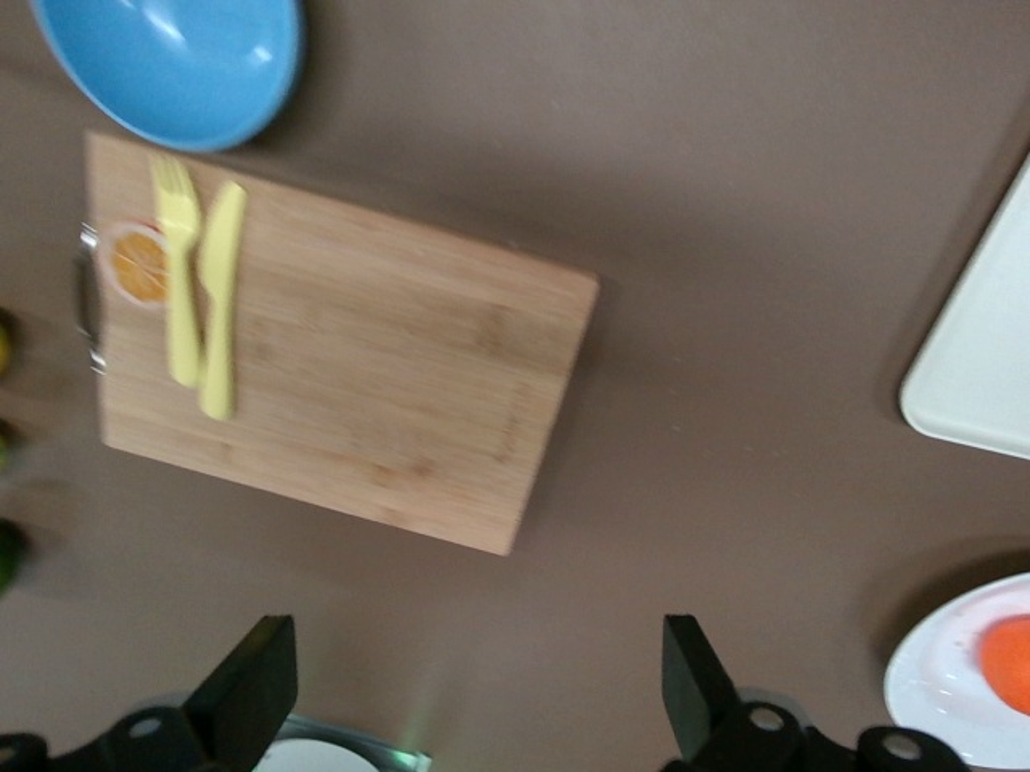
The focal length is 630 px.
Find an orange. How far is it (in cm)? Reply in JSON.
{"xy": [1006, 639], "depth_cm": 49.4}
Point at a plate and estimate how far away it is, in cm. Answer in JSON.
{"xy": [939, 695], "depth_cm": 52.4}
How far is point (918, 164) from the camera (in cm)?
36.2
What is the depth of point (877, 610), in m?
0.512
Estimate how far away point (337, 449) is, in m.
0.467
